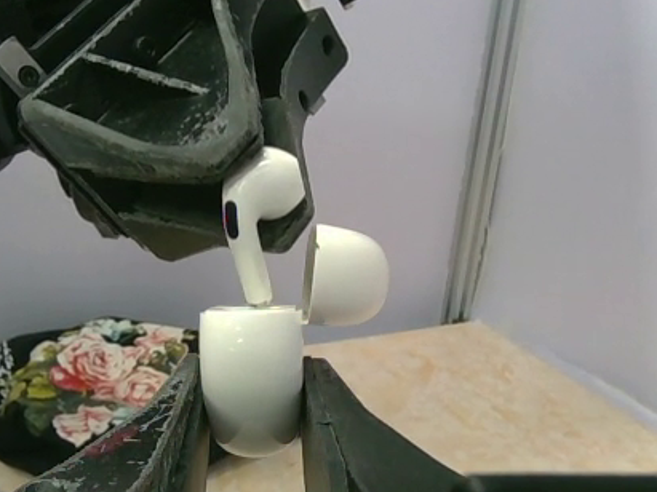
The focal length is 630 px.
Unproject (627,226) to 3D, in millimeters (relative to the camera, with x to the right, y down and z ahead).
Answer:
(330, -21, 722)

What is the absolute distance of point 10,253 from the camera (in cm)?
65.5

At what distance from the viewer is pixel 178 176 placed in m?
0.132

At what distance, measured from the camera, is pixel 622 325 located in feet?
2.407

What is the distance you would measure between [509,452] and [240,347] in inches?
22.19

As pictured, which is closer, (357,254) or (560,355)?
(357,254)

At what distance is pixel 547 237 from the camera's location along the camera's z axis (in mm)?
826

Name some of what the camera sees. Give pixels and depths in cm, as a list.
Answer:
- open charging case (250, 349): 11.3 cm
- earbud (262, 192): 12.6 cm

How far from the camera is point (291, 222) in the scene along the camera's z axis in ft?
0.432

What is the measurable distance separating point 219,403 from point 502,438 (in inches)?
22.75

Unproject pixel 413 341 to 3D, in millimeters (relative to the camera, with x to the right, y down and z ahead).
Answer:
(110, 126, 829)

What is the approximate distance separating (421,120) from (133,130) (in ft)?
2.372

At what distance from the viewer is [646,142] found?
0.694 m

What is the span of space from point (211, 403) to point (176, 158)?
0.167 ft

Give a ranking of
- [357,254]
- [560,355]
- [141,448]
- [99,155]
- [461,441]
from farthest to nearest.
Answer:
1. [560,355]
2. [461,441]
3. [99,155]
4. [357,254]
5. [141,448]

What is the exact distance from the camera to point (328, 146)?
0.794 metres

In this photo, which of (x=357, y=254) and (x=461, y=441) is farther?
(x=461, y=441)

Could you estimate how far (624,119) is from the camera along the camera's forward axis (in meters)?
0.715
